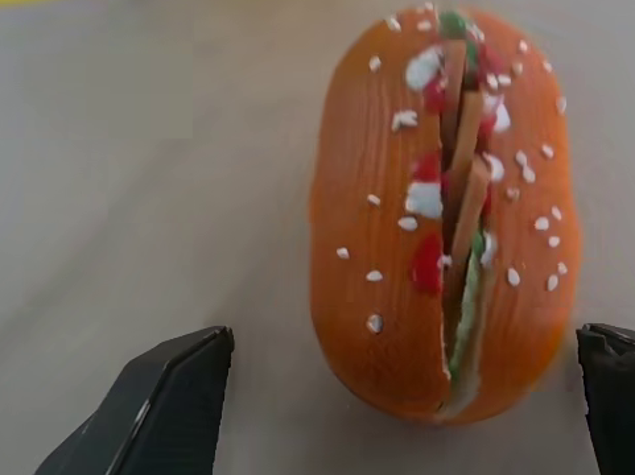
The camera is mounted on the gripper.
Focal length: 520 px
Query: the snack at x=442, y=210 how wide
Answer in cm. Just the number.
Result: 5
Query: How big is the snack at x=442, y=210 along its longest side? Answer in cm. Just the number.
Result: 7
Query: Distance of the snack at x=442, y=210 from the lens? Answer in cm. Just the number.
Result: 8
